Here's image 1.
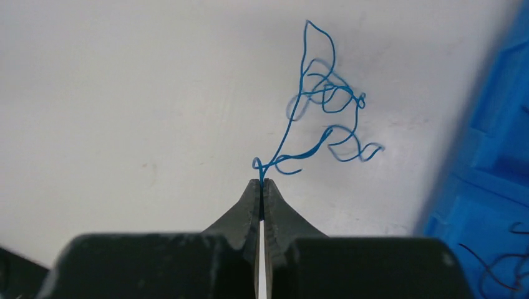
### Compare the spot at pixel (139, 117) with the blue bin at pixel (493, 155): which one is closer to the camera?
The blue bin at pixel (493, 155)

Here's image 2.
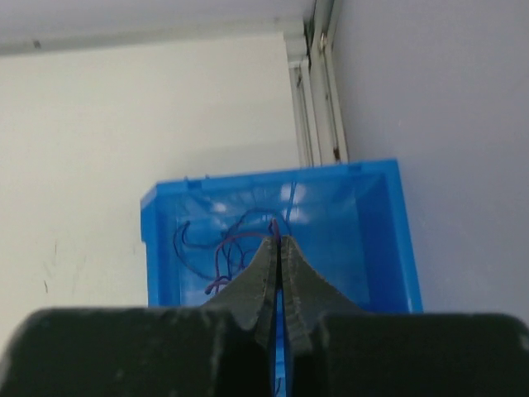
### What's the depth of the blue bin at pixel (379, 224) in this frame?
Around 32.6 cm

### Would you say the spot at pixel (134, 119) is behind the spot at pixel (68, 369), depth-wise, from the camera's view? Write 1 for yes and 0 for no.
1

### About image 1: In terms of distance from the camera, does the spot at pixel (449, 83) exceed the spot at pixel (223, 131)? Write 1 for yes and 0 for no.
0

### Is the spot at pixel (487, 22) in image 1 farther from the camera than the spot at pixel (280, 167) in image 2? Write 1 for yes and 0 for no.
0

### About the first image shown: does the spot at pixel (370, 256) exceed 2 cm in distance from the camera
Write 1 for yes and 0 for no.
1

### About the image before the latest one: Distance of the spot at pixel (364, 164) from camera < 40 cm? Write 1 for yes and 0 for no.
1

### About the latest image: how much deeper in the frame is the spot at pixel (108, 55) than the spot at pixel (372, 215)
Around 11.3 cm

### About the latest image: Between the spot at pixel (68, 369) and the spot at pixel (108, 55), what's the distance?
Around 50.4 cm

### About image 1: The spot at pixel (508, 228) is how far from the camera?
Around 26.2 cm

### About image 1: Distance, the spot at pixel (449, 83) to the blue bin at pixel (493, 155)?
Around 8.6 cm

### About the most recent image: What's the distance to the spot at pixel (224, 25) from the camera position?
Around 46.7 cm

